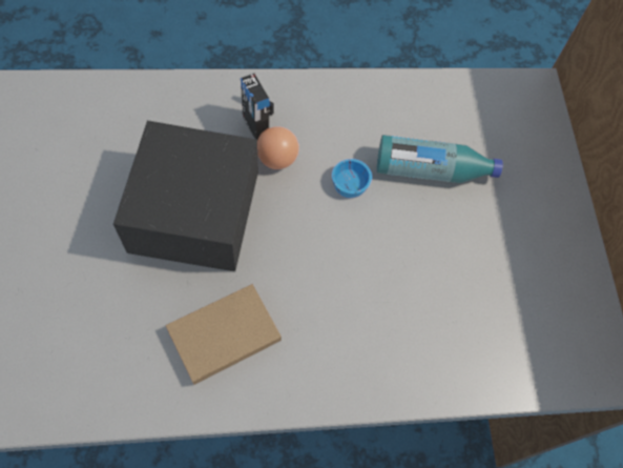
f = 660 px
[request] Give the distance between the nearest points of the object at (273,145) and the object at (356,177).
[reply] 60 mm
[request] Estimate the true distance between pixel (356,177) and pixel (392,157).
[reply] 72 mm
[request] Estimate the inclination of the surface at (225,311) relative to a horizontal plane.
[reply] 0 deg
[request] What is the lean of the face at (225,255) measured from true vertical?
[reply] 0 deg
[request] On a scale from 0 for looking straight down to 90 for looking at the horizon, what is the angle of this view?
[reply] 26 deg
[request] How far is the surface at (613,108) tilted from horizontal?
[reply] 90 deg
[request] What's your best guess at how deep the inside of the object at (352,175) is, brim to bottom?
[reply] 21 mm
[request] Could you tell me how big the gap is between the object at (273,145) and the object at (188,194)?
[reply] 8 mm
